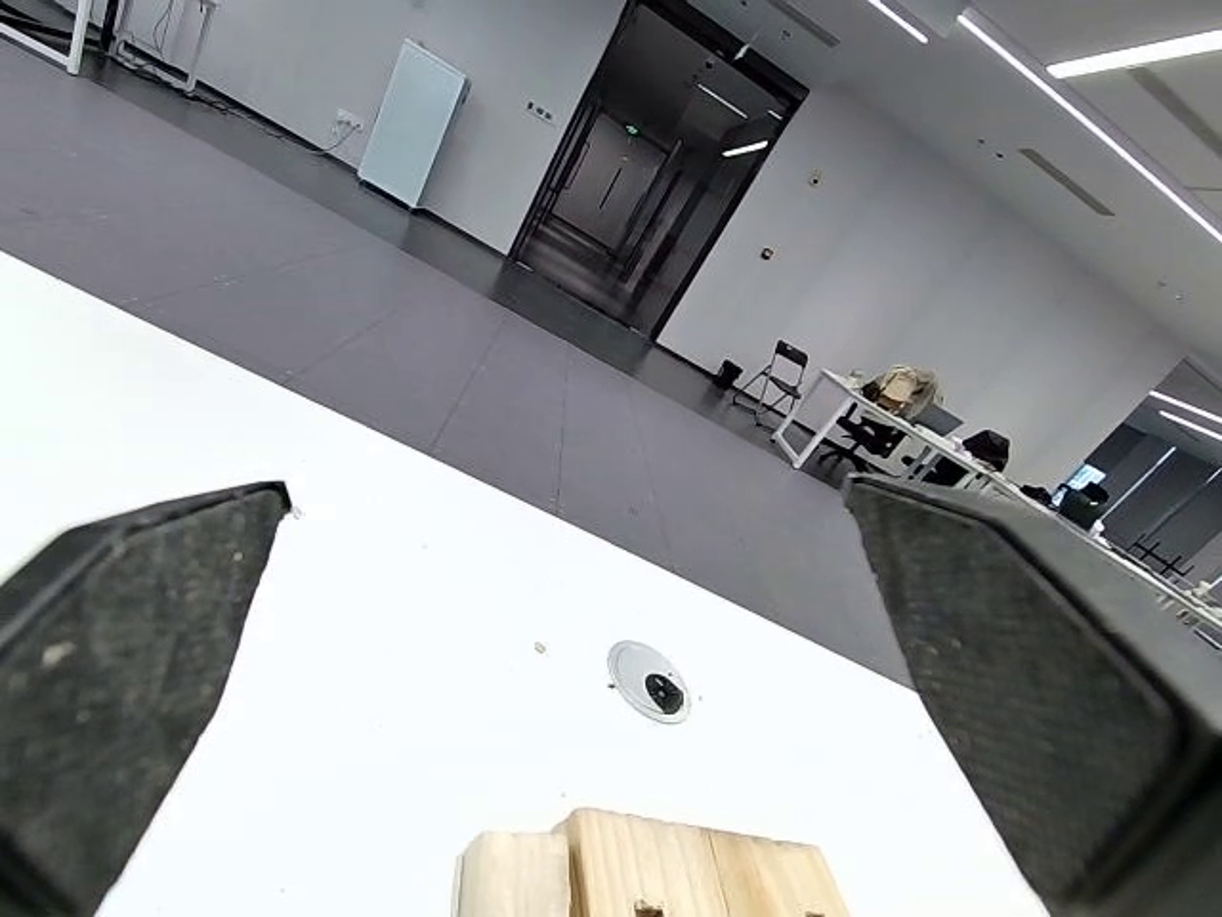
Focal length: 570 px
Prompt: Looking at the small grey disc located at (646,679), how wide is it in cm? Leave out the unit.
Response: 6.1

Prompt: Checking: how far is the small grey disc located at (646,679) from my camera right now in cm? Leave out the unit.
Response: 36.4

